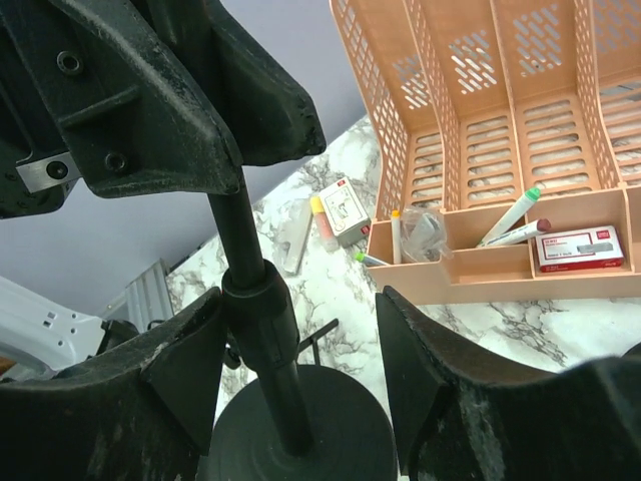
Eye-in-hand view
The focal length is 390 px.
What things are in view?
A peach plastic organizer, several markers, small boxes, a clear plastic bag and a black pole on a round base are in view.

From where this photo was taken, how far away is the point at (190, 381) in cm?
9.2

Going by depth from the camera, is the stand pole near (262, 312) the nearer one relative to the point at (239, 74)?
no

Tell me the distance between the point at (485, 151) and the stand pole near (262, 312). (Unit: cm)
52.4

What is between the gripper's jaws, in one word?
Pole

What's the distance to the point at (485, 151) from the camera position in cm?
56.3

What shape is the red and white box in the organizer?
It is a flat rectangular box.

